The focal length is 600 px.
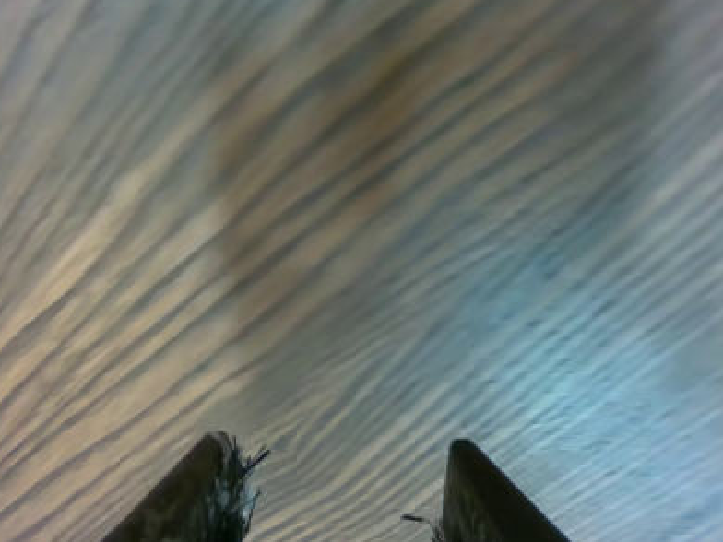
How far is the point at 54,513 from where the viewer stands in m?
0.181

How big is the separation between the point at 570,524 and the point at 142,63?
0.159 metres

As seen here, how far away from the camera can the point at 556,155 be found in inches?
4.84

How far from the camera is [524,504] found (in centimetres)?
7.2

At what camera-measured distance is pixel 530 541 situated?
6.4 centimetres

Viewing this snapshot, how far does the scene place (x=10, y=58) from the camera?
12.2 cm

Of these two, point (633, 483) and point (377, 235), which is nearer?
point (377, 235)

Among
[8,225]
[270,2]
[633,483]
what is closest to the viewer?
[270,2]

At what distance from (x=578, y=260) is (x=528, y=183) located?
0.022 meters

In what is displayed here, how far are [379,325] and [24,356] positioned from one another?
0.094 metres

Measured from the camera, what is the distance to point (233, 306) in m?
0.144

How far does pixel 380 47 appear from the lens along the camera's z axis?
11.6 cm

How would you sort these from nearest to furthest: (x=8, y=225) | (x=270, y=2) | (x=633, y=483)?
(x=270, y=2), (x=8, y=225), (x=633, y=483)

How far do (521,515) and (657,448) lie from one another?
103mm

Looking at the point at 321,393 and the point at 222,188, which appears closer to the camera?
the point at 222,188

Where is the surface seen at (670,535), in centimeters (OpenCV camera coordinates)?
(8.4, 7.2, 16.6)

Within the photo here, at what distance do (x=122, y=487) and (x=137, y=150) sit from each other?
102mm

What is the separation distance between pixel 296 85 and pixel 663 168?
0.253 ft

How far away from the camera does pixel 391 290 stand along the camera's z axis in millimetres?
139

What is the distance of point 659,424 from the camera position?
0.494 ft

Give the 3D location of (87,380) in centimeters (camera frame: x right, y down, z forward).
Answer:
(-7.2, 2.9, 15.8)

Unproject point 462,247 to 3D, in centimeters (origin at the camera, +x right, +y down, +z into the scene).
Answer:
(2.2, -0.5, 13.3)
